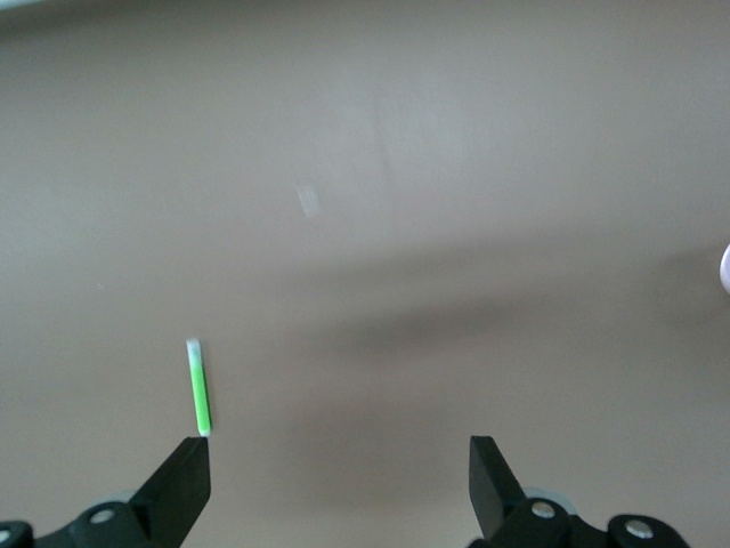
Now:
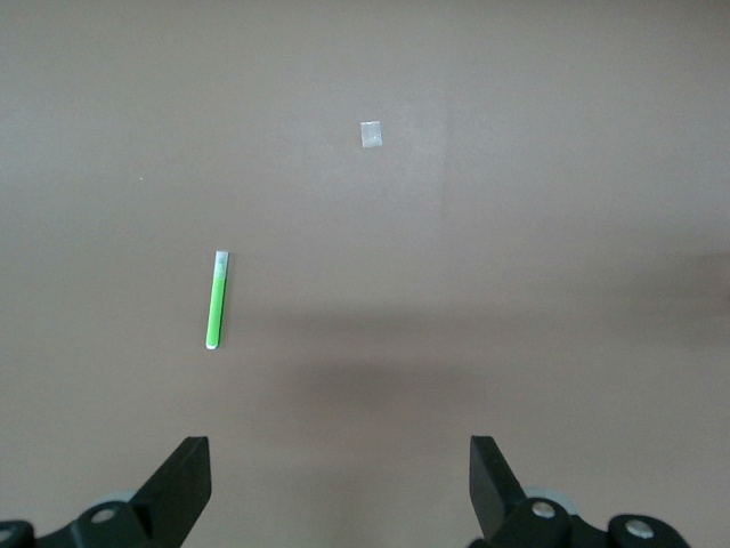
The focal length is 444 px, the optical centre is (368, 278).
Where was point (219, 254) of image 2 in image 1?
[190, 343]
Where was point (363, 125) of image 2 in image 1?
[299, 190]
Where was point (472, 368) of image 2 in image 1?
[463, 407]
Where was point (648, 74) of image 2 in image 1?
[584, 75]
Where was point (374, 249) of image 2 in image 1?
[339, 310]
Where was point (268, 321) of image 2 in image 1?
[253, 398]
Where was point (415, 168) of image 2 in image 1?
[361, 223]
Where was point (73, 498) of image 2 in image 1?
out of view
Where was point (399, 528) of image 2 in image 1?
out of view
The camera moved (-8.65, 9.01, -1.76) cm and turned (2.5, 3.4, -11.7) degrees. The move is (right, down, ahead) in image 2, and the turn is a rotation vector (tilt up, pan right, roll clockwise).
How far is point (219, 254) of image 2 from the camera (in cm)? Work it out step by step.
In image 1: (190, 343)
Lens distortion: small
Without the rotation = (190, 343) rotated by (-2.5, -3.4, 11.7) degrees = (146, 323)
Parallax in x = 146 − 219 = -73 px
Pixels from centre = 146 − 368 = -222 px
Depth = (focal length × move right − pixels from centre × move ahead) ÷ parallax = (444 × (-8.65) − (-222) × (-1.76)) ÷ (-73) = (-3840.6 − 390.72) ÷ (-73) = -4231.32 ÷ (-73) = 58.0 cm
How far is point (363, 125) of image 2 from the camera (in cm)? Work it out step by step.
In image 1: (299, 190)
Lens distortion: small
Without the rotation = (299, 190) rotated by (-2.5, -3.4, 11.7) degrees = (290, 194)
Parallax in x = 290 − 363 = -73 px
Pixels from centre = 290 − 368 = -78 px
Depth = (focal length × move right − pixels from centre × move ahead) ÷ parallax = (444 × (-8.65) − (-78) × (-1.76)) ÷ (-73) = (-3840.6 − 137.28) ÷ (-73) = -3977.88 ÷ (-73) = 54.5 cm
